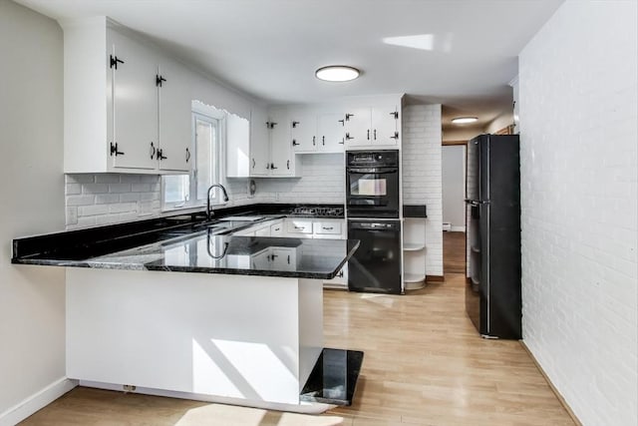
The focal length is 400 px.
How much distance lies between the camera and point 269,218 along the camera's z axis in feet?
15.0

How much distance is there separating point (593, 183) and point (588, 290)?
0.56 m

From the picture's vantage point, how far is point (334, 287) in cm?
502

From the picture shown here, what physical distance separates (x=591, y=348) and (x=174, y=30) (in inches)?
122

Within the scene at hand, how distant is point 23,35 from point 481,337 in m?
3.84

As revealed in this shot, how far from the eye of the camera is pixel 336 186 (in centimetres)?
547

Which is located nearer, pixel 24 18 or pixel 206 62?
pixel 24 18

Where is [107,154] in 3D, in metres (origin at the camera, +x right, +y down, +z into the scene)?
(-1.31, -0.36, 2.47)

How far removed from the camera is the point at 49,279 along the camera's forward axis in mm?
2398

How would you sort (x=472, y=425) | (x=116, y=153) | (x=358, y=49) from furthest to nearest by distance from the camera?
(x=358, y=49) → (x=116, y=153) → (x=472, y=425)

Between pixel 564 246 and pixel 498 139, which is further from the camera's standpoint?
pixel 498 139

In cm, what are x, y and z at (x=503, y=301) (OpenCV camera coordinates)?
(153, 73, 330)

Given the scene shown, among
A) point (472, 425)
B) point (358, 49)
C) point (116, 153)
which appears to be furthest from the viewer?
point (358, 49)

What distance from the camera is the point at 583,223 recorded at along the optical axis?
2.13 meters

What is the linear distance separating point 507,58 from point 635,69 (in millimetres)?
1908

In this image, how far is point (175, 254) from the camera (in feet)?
7.20

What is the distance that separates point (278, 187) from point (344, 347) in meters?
2.94

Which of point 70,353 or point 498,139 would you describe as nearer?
point 70,353

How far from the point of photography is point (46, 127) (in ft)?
7.89

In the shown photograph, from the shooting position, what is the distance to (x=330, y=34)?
280cm

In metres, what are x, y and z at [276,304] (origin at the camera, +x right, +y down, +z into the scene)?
(-0.22, 0.48, 2.12)

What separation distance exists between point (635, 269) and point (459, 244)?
22.4ft

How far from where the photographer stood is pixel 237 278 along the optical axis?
7.09ft
